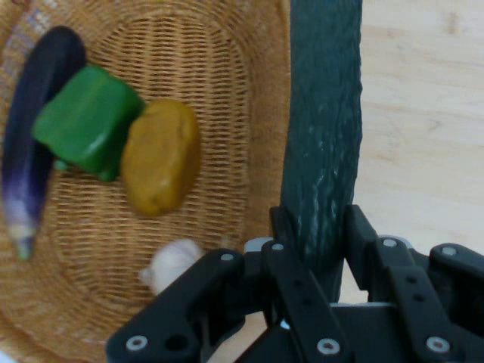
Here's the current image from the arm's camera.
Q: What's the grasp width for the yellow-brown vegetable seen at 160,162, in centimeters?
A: 5.9 cm.
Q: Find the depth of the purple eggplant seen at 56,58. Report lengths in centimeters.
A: 37.9 cm.
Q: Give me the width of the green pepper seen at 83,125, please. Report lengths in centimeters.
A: 6.0 cm.
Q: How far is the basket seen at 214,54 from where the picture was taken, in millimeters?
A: 405 mm.
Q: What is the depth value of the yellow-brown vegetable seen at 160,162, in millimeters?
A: 329 mm.
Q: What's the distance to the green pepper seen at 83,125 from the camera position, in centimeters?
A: 33.7 cm.
